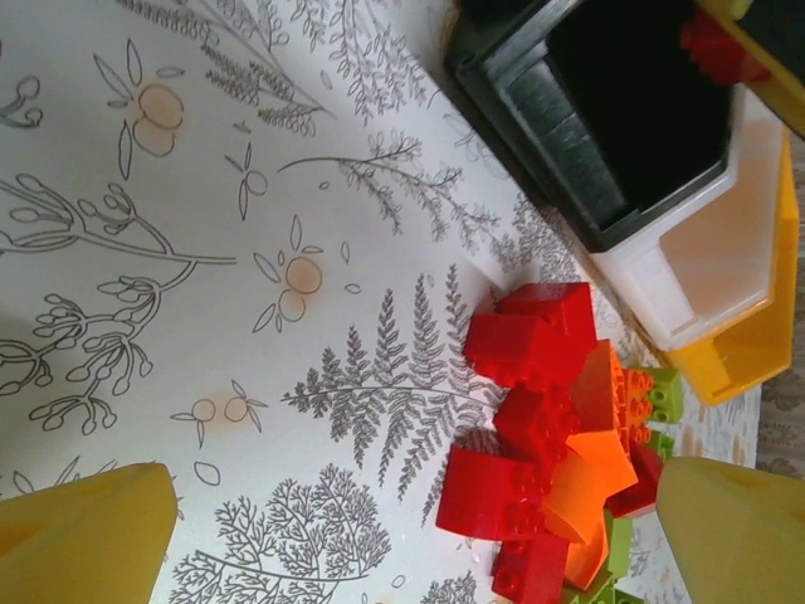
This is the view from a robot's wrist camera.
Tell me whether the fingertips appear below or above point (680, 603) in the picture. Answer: above
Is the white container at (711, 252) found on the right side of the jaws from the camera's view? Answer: yes
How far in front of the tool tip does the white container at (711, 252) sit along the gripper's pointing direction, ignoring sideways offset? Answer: around 23.2 cm
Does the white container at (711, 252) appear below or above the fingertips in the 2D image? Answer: above
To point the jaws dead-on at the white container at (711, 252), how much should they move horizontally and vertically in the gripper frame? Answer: right: 19.7 cm / down: 3.7 cm
